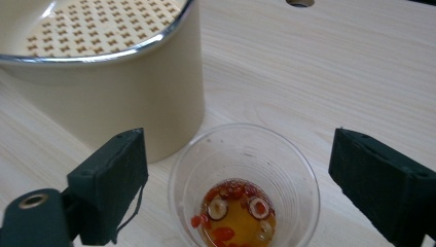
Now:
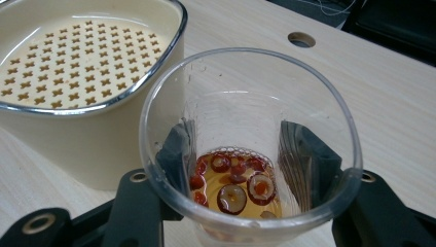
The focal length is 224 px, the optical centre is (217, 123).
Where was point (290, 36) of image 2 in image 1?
[288, 0]
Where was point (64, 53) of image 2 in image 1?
[78, 25]
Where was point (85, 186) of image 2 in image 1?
hidden
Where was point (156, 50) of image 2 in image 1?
[171, 10]
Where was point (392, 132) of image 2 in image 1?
[408, 71]
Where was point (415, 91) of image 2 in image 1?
[424, 30]
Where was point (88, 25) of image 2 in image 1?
out of view
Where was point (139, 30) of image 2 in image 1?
out of view
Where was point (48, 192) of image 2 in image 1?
hidden
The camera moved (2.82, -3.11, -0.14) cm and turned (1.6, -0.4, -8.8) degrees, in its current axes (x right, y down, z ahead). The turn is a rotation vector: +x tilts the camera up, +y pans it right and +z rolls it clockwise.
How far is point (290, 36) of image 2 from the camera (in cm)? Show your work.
In image 1: (288, 0)
Lens distortion: small
Corrected for the turn = (288, 0) rotated by (-1.6, 0.4, 8.8) degrees = (306, 20)
Disparity in x = 306 − 290 = 16 px
Pixels from centre = 306 − 217 = 89 px
Depth = (focal length × move right − pixels from centre × move ahead) ÷ disparity = (224 × 2.82 − 89 × (-0.14)) ÷ 16 = (631.68 − (-12.46)) ÷ 16 = 644.14 ÷ 16 = 40.3 cm
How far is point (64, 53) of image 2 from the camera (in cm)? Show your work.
In image 1: (78, 25)
Lens distortion: small
Corrected for the turn = (78, 25) rotated by (-1.6, 0.4, 8.8) degrees = (98, 13)
Disparity in y = 13 − 53 = -40 px
Pixels from centre = 13 − 123 = -110 px
Depth = (focal length × move down − pixels from centre × move ahead) ÷ disparity = (224 × (-3.11) − (-110) × (-0.14)) ÷ (-40) = (-696.64 − 15.4) ÷ (-40) = -712.04 ÷ (-40) = 17.8 cm
